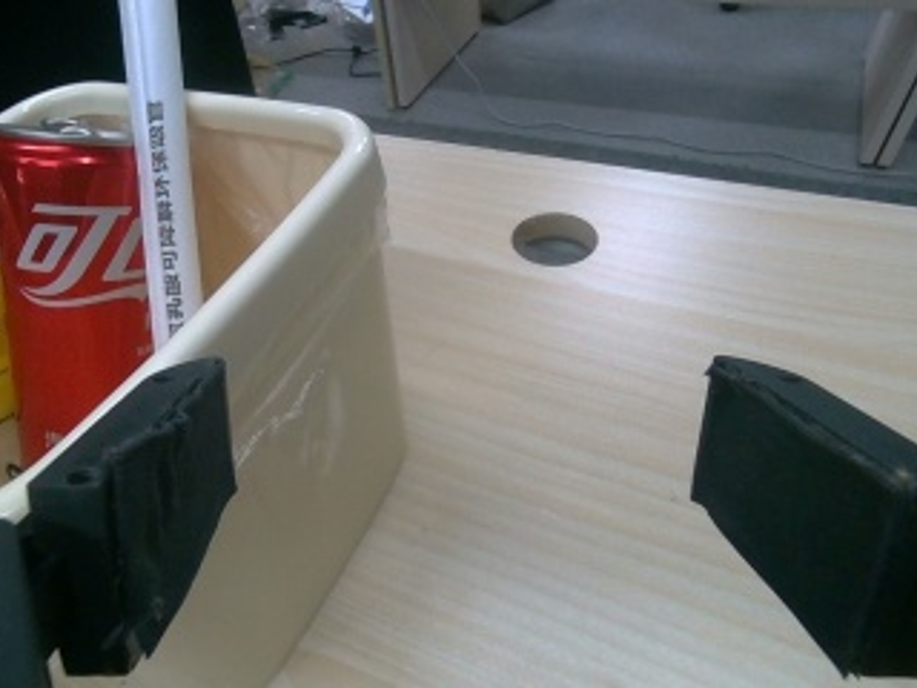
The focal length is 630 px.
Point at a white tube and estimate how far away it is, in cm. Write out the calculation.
Location: (159, 173)
Edge pixels: (138, 175), (186, 170)
Span in pixels = sqrt((186 - 138)**2 + (175 - 170)**2) = 48 px
Real span ~ 1.6 cm
Depth = focal length * real span / span in pixels = 630 * 1.6 / 48 = 21.0 cm
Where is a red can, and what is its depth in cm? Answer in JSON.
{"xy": [78, 308], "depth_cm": 21.0}
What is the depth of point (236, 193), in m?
0.229
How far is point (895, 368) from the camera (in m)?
0.279
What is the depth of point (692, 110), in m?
1.604
